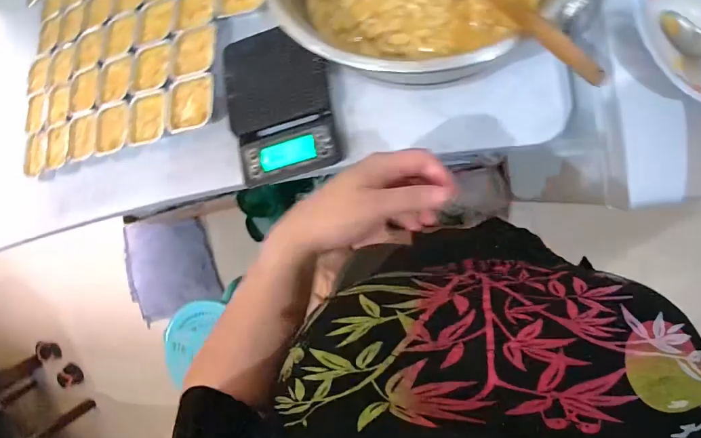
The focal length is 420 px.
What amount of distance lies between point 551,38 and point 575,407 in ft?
0.81

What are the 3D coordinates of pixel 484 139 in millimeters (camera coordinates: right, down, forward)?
(157, -98, 477)

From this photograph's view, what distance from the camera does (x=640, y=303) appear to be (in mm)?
207

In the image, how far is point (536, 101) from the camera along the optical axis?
0.45m

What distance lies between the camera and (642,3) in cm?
28.9

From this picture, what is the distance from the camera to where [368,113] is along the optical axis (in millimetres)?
490

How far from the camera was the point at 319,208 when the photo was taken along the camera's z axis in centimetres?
30.3

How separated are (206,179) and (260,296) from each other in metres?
0.29

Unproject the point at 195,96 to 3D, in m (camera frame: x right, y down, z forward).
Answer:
(-0.216, -0.163, 0.521)

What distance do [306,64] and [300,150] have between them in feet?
0.36

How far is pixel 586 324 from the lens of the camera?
201 millimetres

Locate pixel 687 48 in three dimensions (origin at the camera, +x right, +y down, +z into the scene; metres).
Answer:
(0.340, -0.196, 0.307)

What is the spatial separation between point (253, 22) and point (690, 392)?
622 millimetres

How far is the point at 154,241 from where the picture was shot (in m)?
1.35

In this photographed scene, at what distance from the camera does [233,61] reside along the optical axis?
0.52 m

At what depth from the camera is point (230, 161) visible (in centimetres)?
51.1
